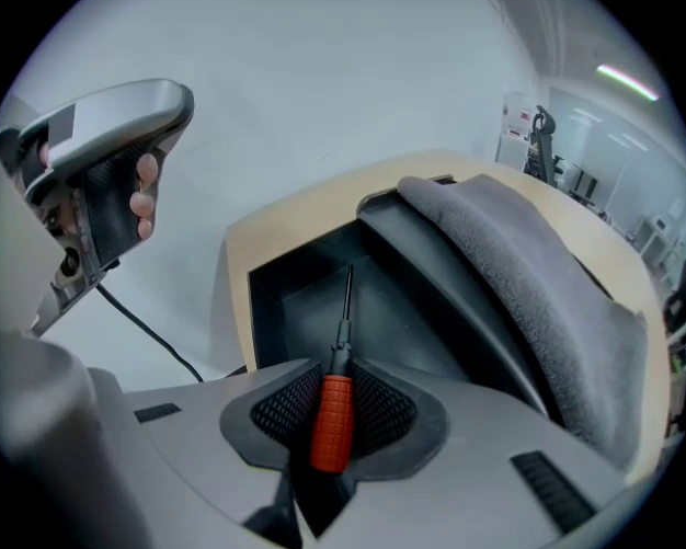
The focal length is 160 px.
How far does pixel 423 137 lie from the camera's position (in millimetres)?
564

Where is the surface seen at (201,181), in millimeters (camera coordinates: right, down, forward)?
(-359, -235, 308)

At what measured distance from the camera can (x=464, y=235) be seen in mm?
112

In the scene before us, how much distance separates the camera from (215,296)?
0.491 m

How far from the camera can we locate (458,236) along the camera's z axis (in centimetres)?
11.7

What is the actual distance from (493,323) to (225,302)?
0.690 m

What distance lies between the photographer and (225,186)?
35.0 cm

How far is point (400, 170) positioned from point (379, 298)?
480 mm

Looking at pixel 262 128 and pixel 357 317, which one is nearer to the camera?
pixel 357 317

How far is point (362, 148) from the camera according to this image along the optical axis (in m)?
0.481

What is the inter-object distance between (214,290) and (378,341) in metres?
0.578

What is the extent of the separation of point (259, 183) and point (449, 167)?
0.573 metres

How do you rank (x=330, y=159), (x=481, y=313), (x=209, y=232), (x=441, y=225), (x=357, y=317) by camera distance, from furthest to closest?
(x=330, y=159)
(x=209, y=232)
(x=357, y=317)
(x=441, y=225)
(x=481, y=313)

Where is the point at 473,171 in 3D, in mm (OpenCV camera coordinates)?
(384, -302, 362)

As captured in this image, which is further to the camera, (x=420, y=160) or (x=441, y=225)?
(x=420, y=160)

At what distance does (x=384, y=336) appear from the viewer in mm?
145

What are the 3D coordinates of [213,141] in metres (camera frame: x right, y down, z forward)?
(-0.315, -0.321, 0.273)

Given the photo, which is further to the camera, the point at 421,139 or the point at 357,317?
the point at 421,139

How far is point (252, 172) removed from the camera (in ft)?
1.211

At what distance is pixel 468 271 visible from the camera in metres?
0.108

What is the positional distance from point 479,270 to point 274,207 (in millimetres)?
507

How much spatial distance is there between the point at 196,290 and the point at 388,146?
85.2cm

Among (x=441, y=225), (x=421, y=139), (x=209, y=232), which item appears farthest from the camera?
(x=421, y=139)
